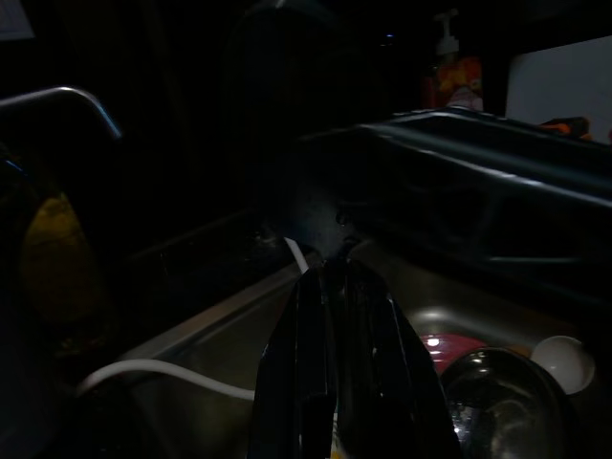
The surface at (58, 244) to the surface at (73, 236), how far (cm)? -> 1.5 centimetres
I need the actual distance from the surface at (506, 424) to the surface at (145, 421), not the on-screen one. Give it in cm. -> 33.9 centimetres
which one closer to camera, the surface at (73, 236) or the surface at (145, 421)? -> the surface at (145, 421)
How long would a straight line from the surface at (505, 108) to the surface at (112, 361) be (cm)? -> 79.3 centimetres
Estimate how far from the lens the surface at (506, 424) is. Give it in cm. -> 37.3 centimetres
